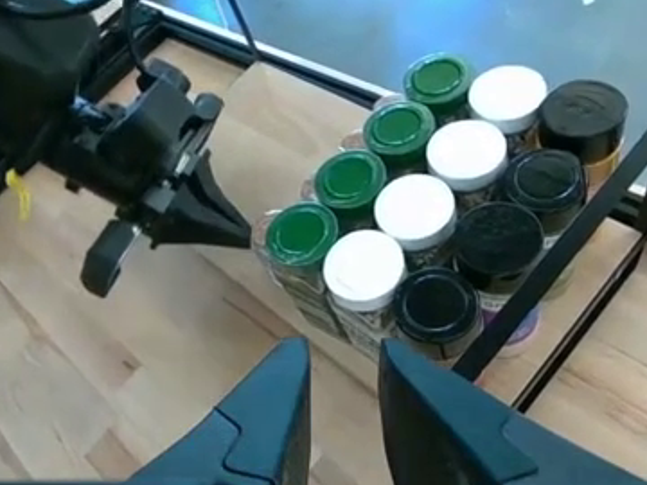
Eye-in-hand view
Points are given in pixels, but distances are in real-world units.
The Euclidean distance from the spot at (584,9) to the spot at (88,451) measures 1.77m.
The actual distance between the spot at (70,372) and the spot at (599,63) is close to 1.55m.
As far as I can tell, the spot at (599,63) is 1.59m from the camera.
The estimated distance from the spot at (277,329) to the spot at (495,205) is 0.24m.
The range from the camera to the spot at (88,451) is 0.47m.
Seen from the camera, the spot at (584,9) lies at a depth of 1.71m.
